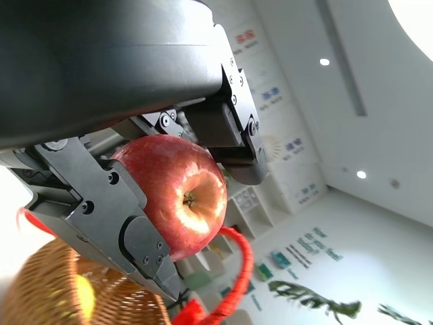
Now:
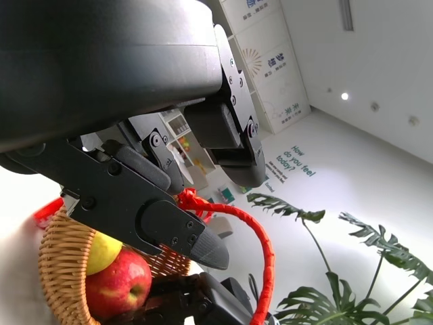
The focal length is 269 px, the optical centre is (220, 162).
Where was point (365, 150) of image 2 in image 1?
[394, 230]
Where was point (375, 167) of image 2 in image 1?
[408, 249]
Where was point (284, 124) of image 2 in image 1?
[302, 204]
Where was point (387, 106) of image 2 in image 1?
[408, 183]
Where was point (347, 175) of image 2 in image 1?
[378, 259]
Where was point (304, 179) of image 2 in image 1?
[330, 263]
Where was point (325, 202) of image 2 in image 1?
[358, 291]
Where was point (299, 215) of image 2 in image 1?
[331, 308]
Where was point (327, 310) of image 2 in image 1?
out of view
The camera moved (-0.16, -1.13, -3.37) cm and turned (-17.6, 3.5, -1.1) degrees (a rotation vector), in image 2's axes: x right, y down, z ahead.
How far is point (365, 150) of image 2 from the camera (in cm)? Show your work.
Same point in image 1: (394, 230)
Lens distortion: small
Without the rotation = (394, 230) rotated by (17.6, -3.5, 1.1) degrees = (366, 148)
Shift in y = 148 - 150 = -2 px, too small to triangulate
Estimated depth ≈ 322.6 cm
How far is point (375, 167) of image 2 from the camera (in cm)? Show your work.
Same point in image 1: (408, 249)
Lens distortion: small
Without the rotation = (408, 249) rotated by (17.6, -3.5, 1.1) degrees = (375, 165)
Shift in y = 165 - 167 = -2 px, too small to triangulate
Estimated depth ≈ 300.1 cm
